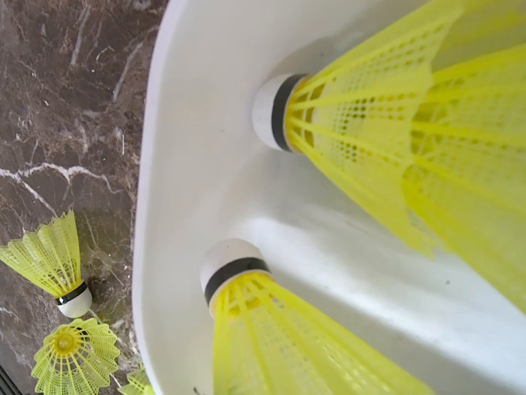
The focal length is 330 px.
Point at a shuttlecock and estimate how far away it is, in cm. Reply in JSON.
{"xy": [43, 256], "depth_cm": 24.4}
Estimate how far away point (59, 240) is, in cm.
25.2
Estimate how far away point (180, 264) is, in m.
0.135
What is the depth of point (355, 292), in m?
0.139
